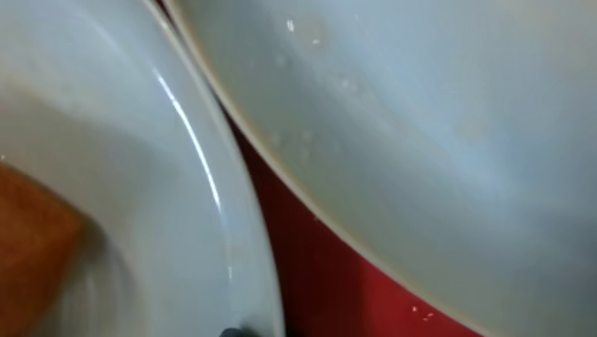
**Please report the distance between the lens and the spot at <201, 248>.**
About 94 mm.

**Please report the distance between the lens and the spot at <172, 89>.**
About 88 mm.

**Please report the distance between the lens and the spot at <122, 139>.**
About 93 mm.

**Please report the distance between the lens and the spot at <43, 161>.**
About 97 mm.

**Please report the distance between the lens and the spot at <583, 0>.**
About 74 mm.

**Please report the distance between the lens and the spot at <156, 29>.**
About 85 mm.

